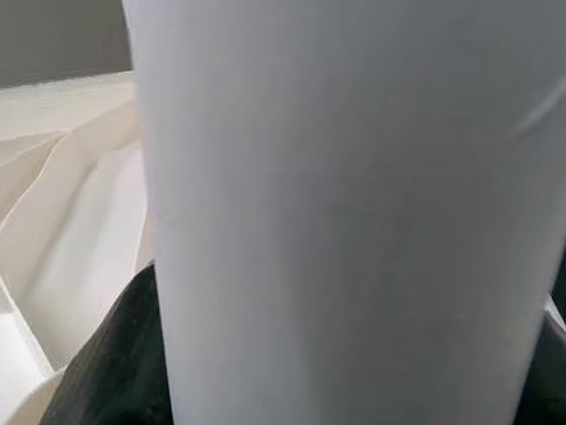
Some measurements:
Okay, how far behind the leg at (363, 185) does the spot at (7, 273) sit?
215 mm
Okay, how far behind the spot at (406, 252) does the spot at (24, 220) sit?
241 mm
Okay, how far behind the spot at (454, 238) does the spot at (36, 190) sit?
259 mm
